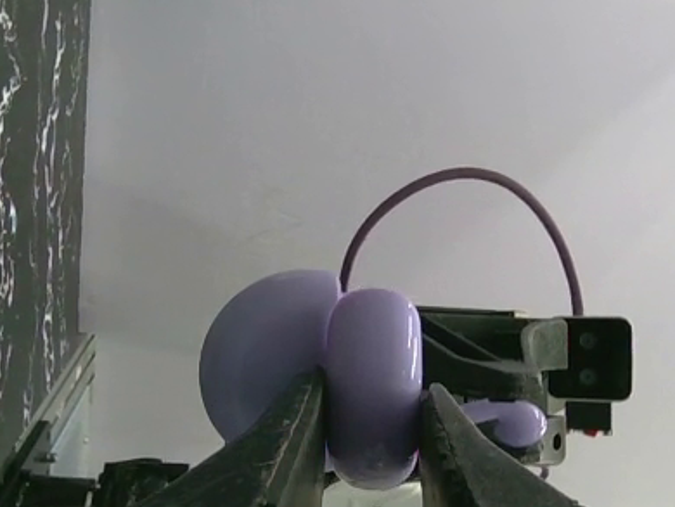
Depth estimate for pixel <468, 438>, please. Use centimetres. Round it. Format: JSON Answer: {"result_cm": 10}
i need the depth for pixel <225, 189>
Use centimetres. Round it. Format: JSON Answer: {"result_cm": 78}
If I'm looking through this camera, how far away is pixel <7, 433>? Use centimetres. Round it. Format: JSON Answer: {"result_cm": 55}
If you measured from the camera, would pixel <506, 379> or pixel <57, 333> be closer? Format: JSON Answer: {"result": "pixel <506, 379>"}
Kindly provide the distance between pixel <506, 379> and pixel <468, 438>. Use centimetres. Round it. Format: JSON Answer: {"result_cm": 10}
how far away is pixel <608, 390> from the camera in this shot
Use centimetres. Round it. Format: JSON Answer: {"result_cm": 32}
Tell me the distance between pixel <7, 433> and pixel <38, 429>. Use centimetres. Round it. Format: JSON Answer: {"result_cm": 8}
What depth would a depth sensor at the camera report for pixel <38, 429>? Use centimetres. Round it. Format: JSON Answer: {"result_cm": 63}
